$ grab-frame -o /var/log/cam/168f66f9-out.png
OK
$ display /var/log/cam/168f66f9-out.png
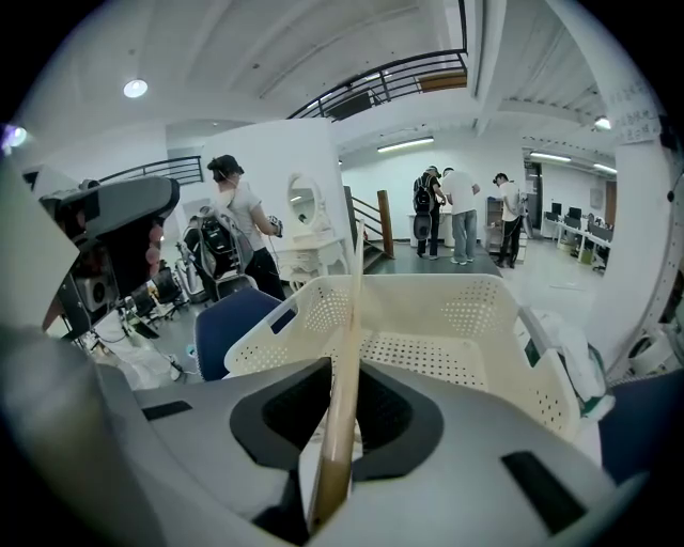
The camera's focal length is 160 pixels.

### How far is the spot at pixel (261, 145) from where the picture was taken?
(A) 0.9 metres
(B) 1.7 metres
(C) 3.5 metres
B

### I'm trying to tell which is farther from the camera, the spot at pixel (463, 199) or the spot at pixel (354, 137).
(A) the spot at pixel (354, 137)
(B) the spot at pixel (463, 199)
A

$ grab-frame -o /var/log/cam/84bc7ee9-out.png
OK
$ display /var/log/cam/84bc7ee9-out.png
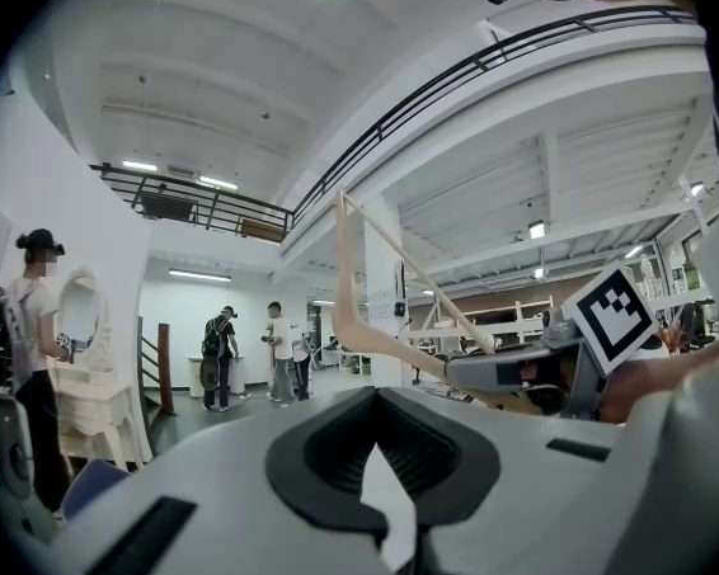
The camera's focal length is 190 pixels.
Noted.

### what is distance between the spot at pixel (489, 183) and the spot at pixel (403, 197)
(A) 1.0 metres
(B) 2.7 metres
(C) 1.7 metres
A

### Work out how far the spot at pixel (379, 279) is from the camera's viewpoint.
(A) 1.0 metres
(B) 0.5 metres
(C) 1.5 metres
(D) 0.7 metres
C

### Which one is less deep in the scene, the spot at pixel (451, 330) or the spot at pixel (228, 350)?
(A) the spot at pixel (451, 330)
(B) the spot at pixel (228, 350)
A

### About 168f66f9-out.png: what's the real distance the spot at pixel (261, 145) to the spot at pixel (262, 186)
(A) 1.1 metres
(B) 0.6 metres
B

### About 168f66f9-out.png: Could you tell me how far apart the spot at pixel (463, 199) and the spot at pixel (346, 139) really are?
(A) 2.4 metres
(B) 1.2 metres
A

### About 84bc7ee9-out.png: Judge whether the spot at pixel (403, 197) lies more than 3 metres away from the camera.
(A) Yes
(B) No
B

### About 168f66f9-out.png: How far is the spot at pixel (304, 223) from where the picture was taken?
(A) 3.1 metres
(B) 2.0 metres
B

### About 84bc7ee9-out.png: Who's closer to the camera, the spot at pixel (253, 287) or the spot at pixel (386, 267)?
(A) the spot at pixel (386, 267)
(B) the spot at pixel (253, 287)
A

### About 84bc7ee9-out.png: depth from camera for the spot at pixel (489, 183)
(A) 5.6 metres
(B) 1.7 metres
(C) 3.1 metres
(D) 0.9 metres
B

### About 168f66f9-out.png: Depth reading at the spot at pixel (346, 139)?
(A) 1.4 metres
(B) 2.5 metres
B

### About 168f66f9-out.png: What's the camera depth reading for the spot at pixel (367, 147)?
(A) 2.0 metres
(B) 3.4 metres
B

